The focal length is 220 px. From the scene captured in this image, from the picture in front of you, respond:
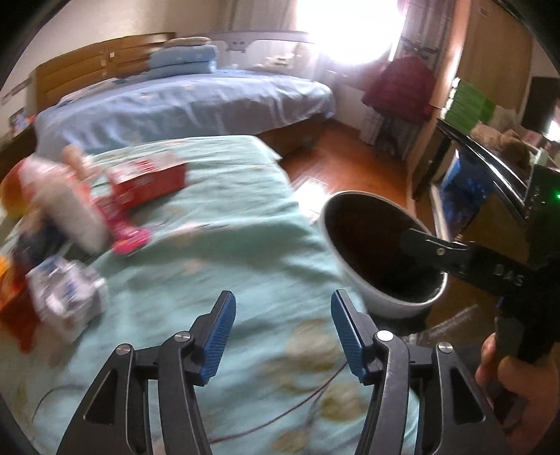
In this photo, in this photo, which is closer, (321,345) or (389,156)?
(321,345)

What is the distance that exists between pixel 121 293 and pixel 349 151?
1.831m

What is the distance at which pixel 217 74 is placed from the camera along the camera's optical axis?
1.070 meters

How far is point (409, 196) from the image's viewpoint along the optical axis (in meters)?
1.118

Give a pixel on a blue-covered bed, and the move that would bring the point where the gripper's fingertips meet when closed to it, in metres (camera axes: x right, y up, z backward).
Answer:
(186, 101), offset (-0.247, 0.386, -0.290)

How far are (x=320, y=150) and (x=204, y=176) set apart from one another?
1451 mm

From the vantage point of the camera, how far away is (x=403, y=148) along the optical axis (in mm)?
1729

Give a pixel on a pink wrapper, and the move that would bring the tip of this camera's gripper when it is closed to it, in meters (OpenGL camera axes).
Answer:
(131, 241), offset (-0.122, 0.034, -0.012)

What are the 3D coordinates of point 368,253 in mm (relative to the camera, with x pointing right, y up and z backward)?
(152, -23, -368)

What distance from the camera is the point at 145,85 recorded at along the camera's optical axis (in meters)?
0.698

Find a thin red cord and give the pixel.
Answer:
(308, 399)

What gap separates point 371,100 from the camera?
149.1 centimetres

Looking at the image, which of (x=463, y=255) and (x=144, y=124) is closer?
(x=463, y=255)

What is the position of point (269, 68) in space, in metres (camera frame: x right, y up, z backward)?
(-0.116, 1.390, -1.327)

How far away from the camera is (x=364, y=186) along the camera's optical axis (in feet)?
4.073

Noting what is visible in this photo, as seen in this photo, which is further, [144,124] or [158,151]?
[144,124]

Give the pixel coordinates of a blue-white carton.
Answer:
(67, 297)

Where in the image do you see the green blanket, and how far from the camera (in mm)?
[217, 252], 151 mm

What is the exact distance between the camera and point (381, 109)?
1.479m

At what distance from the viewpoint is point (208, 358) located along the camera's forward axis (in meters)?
0.068

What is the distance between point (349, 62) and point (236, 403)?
8.317 ft

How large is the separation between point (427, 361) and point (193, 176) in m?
0.247

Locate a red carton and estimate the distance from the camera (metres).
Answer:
(151, 178), 0.164 metres
